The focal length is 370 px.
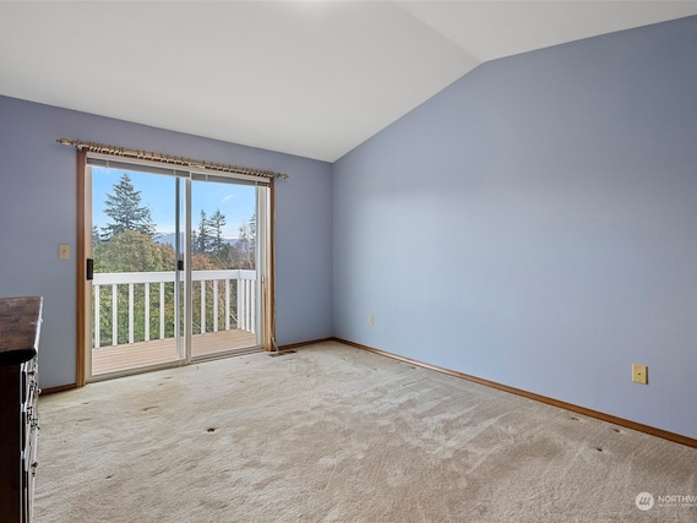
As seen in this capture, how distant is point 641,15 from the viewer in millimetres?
2329

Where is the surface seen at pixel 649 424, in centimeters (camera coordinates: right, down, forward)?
(190, 103, 244)

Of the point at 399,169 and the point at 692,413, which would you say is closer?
the point at 692,413

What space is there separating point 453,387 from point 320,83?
280cm

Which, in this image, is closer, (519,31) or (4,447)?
(4,447)

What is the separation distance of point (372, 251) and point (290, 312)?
120 cm

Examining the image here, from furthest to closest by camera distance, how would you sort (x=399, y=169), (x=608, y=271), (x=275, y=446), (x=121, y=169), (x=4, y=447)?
(x=399, y=169), (x=121, y=169), (x=608, y=271), (x=275, y=446), (x=4, y=447)

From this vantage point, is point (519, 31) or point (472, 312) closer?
point (519, 31)

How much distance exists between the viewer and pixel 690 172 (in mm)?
2292

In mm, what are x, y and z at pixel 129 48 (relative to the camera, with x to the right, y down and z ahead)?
(-1448, -1406, 2408)

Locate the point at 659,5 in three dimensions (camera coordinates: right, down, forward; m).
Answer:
(1.78, -1.47, 2.22)

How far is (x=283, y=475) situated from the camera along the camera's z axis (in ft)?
6.15

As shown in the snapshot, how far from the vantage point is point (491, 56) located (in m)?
3.08

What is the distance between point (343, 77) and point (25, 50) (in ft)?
7.14

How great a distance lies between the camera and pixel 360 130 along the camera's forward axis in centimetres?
405

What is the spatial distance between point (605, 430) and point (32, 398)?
315 cm

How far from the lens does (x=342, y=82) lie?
10.4 feet

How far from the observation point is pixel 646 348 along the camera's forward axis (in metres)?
2.46

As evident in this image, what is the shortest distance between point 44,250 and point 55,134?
919 millimetres

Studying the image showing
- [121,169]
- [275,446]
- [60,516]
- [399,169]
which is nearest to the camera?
[60,516]

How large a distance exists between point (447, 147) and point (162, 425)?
127 inches

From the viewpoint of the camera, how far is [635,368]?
2494 mm

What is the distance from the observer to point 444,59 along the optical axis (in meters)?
3.04
